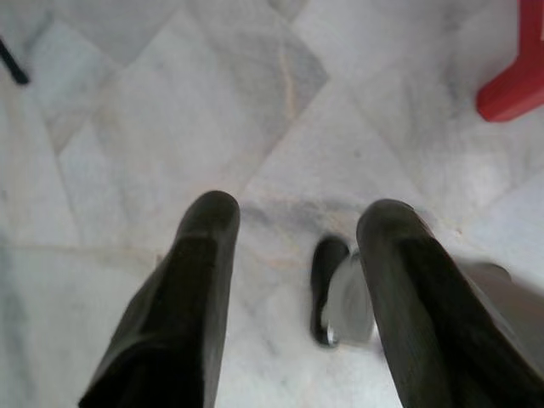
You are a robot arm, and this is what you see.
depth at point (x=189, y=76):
671 mm
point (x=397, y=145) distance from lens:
644 mm
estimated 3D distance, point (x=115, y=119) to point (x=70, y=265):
299 mm
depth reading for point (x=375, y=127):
648 mm
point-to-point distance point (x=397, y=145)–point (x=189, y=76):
423 mm
